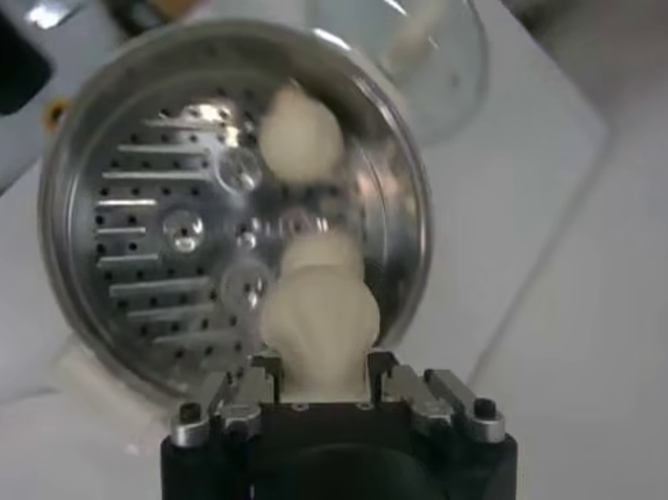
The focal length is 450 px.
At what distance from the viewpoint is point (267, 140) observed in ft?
1.282

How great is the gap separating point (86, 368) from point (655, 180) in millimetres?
762

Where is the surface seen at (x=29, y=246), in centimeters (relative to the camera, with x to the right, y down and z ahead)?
(-32.8, -0.4, 45.7)

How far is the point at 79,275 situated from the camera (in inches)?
12.99

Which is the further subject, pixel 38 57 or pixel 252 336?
pixel 38 57

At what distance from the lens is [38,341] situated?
449mm

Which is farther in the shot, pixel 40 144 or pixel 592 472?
pixel 40 144

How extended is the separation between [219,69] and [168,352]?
0.250 meters

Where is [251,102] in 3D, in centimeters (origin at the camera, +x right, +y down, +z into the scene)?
(-7.7, -13.6, 41.0)

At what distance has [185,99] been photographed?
38.7 centimetres

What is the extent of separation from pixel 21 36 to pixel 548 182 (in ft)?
3.441

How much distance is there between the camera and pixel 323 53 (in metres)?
0.363

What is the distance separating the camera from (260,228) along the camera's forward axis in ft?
1.314

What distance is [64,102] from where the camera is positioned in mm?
927

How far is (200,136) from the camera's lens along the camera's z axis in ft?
1.281

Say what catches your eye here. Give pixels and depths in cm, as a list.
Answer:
- steamer (121, 231): 35.8 cm

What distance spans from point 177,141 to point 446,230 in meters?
0.406

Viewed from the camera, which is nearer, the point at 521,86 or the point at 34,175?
the point at 34,175
